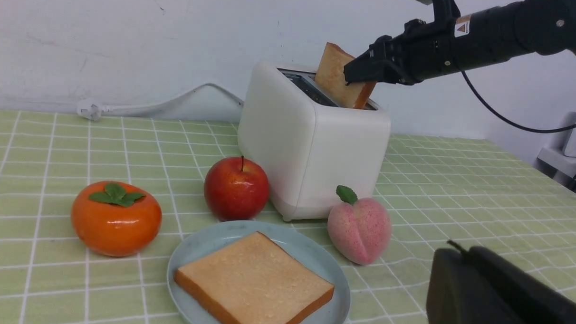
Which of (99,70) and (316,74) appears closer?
(316,74)

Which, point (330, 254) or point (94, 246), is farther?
point (330, 254)

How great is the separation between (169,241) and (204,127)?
1.116ft

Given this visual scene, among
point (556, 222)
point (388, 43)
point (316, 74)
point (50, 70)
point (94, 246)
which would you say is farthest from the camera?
point (556, 222)

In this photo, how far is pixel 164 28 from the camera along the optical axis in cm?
72.0

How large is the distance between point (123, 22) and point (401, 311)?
591mm

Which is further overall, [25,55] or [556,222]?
[556,222]

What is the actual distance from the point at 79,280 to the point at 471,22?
45.2 centimetres

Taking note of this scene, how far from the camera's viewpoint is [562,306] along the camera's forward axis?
8.5cm

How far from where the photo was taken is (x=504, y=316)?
0.084 metres

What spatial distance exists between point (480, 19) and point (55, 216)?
1.590 feet

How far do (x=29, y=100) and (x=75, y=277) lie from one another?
42.8cm

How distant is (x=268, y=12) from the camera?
76.7 centimetres

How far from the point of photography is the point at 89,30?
26.88 inches

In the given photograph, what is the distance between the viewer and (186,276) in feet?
1.325

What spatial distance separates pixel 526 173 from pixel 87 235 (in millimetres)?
960

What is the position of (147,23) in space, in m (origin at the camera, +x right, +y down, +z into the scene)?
(-0.228, -0.225, 0.707)

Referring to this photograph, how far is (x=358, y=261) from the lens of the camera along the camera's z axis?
0.499 m

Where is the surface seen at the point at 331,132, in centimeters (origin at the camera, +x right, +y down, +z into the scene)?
(5.0, -3.4, 49.1)

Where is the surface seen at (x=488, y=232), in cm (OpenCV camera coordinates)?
(32.2, 11.3, 68.7)

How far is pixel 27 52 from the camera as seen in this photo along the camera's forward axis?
666 mm

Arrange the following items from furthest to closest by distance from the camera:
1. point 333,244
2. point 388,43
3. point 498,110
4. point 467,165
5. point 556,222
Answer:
point 498,110
point 467,165
point 556,222
point 333,244
point 388,43

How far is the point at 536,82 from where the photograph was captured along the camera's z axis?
1108 mm
